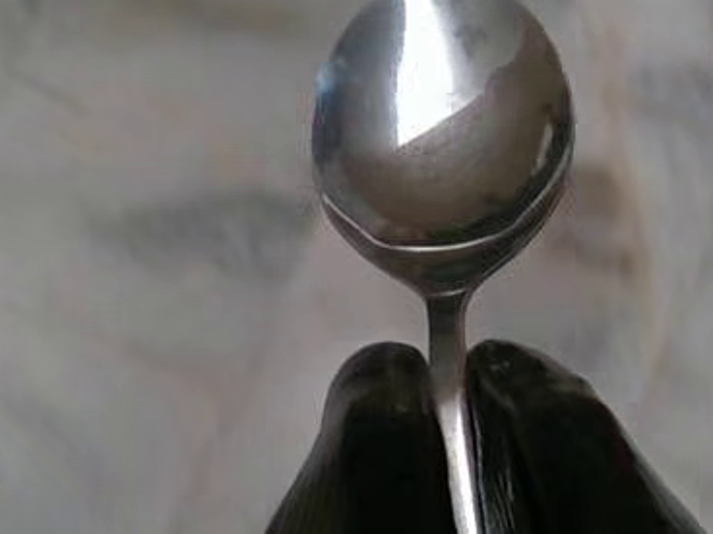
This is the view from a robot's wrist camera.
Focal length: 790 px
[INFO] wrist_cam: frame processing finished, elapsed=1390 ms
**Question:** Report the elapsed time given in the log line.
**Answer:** The elapsed time is 1390 ms.

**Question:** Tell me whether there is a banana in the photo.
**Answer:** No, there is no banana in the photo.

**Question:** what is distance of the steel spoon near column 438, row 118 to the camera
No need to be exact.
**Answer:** 11 cm

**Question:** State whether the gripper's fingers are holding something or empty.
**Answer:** Holding something

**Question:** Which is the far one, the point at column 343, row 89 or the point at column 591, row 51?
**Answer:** the point at column 591, row 51

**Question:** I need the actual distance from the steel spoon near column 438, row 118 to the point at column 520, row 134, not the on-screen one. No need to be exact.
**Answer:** 1 cm

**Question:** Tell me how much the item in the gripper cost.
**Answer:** Can't tell from the photo

